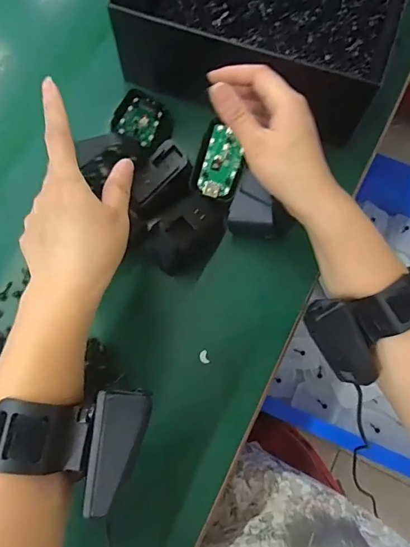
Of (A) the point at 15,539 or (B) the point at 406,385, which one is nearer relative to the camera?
(A) the point at 15,539

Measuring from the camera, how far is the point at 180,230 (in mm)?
346

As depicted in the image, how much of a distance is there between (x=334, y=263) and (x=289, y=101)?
0.410ft

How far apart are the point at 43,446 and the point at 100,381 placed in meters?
0.12

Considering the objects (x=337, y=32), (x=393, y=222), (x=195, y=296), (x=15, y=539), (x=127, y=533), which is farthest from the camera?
(x=393, y=222)

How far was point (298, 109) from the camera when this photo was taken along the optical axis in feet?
1.03

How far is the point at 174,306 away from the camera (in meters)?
0.37

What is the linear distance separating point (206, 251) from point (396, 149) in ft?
3.46

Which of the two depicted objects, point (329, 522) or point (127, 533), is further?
point (329, 522)

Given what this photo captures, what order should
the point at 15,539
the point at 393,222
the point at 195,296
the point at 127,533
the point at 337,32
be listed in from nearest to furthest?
the point at 15,539
the point at 127,533
the point at 195,296
the point at 337,32
the point at 393,222

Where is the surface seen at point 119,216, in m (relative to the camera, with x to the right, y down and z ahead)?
(-0.058, -0.039, 0.289)

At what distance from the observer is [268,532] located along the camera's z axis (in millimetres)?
386

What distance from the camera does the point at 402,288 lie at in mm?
315

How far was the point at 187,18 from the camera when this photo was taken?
0.41 m

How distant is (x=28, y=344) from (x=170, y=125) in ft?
0.84

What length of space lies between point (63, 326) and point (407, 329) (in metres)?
0.24

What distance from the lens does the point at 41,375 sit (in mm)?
231

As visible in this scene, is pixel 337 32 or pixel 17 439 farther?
pixel 337 32

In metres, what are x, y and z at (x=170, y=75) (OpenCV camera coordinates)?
(-0.034, -0.193, 0.415)

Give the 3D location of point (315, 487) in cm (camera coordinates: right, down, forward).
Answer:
(11.6, 22.4, 44.6)

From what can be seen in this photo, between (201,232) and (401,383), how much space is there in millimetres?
199

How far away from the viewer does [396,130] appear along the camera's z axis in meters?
1.20

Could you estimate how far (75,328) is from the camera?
0.25 m
